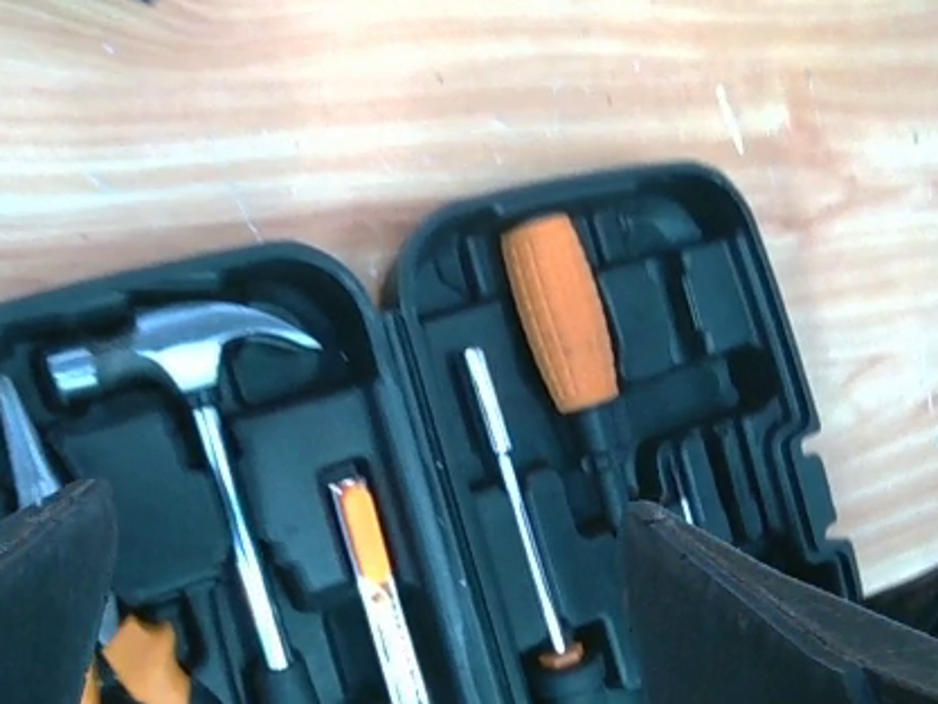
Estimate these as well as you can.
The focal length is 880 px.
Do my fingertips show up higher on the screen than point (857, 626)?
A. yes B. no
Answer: A
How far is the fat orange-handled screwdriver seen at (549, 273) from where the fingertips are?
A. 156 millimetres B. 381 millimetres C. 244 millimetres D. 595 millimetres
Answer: A
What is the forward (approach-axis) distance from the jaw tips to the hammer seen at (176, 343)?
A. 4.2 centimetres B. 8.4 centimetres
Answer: B
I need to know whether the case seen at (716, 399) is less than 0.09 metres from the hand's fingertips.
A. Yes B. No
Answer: B
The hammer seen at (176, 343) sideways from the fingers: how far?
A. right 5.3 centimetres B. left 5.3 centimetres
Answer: B
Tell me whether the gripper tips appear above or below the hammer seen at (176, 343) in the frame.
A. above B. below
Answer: B
